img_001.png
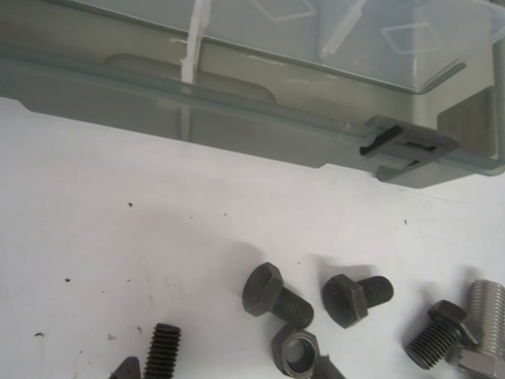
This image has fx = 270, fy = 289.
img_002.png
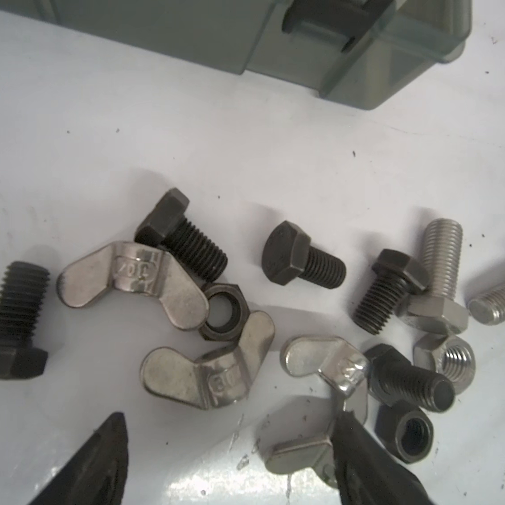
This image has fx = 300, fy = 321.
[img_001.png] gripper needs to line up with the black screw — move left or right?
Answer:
left
